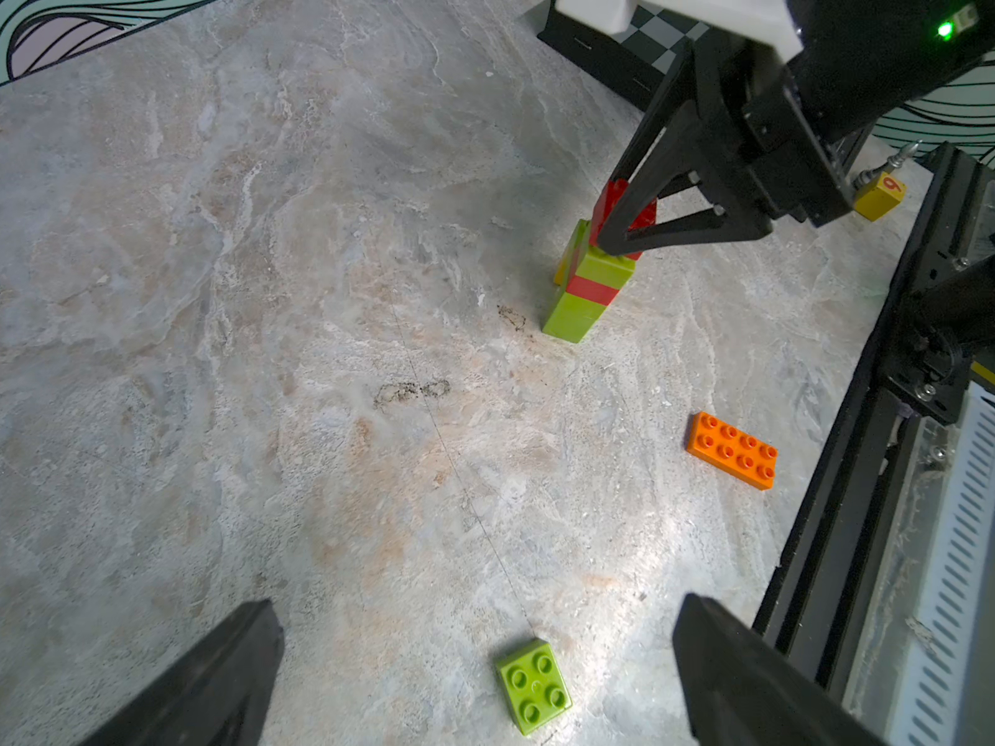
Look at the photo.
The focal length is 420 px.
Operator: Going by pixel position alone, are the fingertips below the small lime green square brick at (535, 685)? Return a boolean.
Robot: False
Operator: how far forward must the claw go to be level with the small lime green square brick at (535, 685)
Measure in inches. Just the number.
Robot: 3.2
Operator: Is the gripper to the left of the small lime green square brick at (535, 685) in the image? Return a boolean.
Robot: True
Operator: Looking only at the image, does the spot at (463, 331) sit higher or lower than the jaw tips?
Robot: Higher
